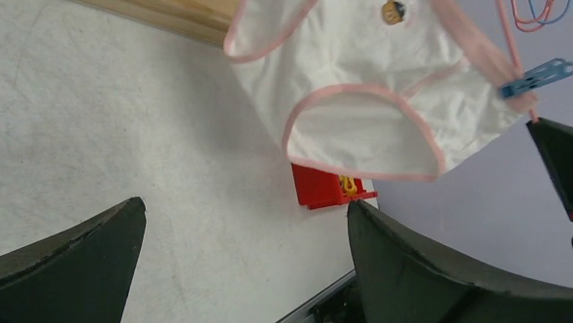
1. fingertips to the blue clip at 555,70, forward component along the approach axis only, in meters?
0.175 m
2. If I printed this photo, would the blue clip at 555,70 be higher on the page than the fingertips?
yes
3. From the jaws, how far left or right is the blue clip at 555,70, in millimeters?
243 mm to the right
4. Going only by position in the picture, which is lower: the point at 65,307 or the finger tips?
the point at 65,307
